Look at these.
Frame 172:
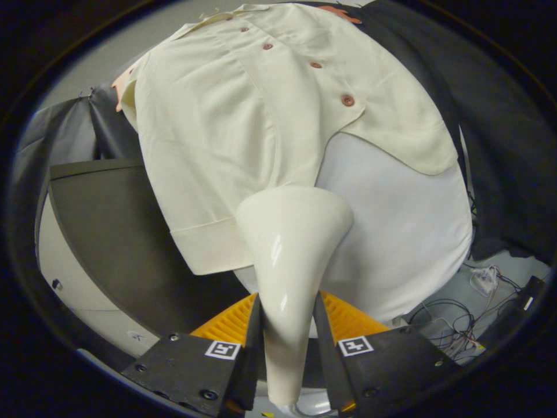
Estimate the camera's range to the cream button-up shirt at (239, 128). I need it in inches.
7.2

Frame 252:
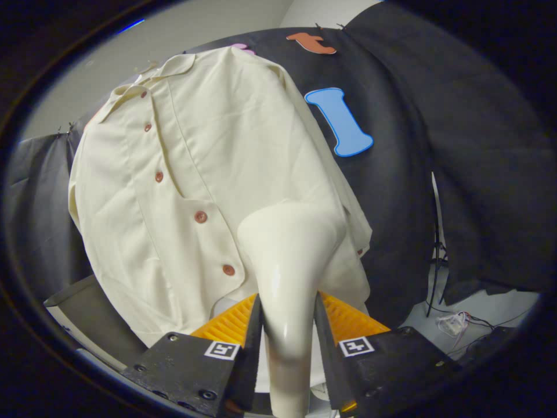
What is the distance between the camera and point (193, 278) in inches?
7.5

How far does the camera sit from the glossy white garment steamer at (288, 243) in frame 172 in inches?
5.4

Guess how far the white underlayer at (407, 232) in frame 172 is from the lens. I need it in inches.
7.1

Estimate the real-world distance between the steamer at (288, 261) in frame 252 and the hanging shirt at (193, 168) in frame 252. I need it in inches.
6.5

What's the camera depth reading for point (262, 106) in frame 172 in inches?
7.0

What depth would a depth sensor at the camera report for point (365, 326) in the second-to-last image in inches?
3.0

